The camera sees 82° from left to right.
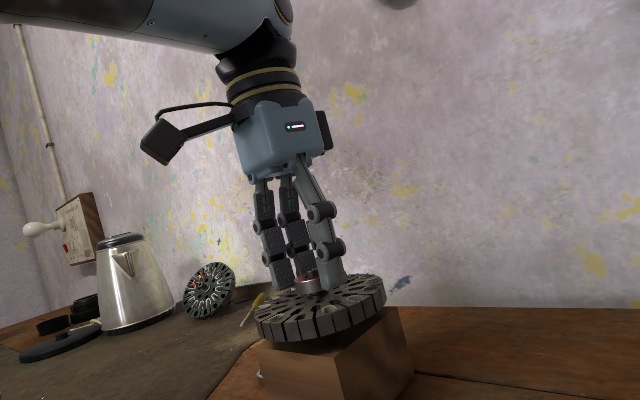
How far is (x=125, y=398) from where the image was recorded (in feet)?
1.411

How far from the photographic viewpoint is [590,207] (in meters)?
0.386

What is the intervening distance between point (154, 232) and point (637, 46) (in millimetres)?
1069

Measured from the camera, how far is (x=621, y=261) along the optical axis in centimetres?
37.7

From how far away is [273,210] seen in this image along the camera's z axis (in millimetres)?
338

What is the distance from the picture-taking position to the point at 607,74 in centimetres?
35.8

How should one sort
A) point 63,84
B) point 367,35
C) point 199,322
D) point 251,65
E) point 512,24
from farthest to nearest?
point 63,84, point 199,322, point 367,35, point 512,24, point 251,65

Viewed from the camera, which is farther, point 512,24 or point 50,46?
point 50,46

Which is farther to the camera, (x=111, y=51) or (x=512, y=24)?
(x=111, y=51)

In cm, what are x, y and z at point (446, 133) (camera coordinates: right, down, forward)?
(16.0, -8.4, 46.8)

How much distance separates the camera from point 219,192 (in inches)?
31.95

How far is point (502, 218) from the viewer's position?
443mm

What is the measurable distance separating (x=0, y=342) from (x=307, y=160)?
4.077 feet

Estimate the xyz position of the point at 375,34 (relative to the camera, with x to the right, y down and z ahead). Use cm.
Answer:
(7.6, -22.7, 50.7)

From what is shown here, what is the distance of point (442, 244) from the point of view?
49.8 cm

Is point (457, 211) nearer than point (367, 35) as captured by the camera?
Yes

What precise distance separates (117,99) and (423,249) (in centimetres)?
96.6

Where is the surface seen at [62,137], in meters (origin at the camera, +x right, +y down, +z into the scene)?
(-0.985, -0.239, 1.417)

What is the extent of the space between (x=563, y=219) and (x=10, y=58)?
220.9 centimetres

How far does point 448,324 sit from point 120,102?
1036mm

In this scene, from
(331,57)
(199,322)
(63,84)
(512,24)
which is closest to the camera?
(512,24)

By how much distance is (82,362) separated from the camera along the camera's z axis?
624 mm

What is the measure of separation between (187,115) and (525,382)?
2.604ft
